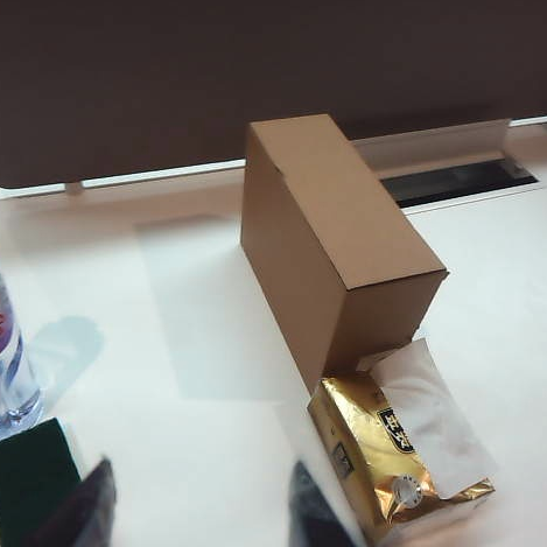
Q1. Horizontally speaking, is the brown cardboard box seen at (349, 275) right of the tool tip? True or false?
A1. true

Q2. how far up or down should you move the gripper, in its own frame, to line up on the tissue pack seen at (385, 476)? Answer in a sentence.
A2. The gripper should go 269 millimetres down.

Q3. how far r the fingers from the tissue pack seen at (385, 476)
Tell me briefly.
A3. Approximately 368 millimetres.

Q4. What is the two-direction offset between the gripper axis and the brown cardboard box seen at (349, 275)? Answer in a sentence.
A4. Go 80 millimetres right and 124 millimetres down.

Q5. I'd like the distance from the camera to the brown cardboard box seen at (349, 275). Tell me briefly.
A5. 409 millimetres, roughly.

